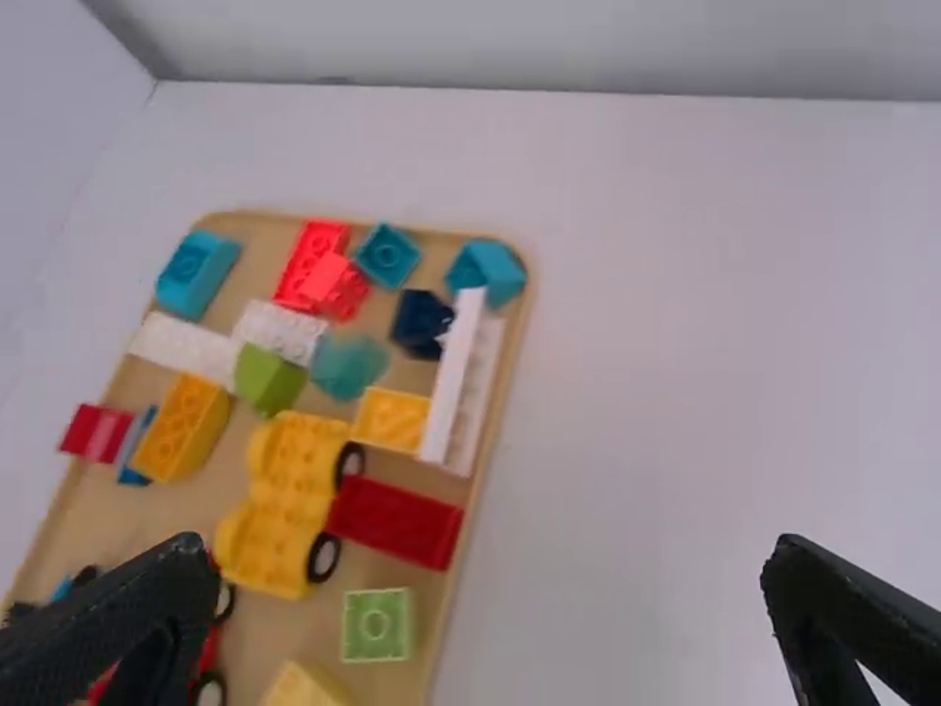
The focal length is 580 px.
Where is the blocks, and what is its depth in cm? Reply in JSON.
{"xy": [394, 522], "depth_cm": 29.2}
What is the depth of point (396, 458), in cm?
32.6
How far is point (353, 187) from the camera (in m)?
0.411
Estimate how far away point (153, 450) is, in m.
0.344
